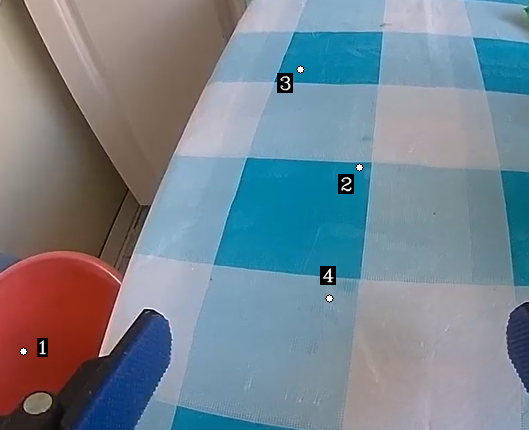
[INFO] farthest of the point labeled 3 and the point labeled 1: The point labeled 1.
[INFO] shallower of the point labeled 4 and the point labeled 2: The point labeled 4.
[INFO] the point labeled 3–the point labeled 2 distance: 0.082 meters.
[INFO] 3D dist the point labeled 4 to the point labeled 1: 0.317 meters.
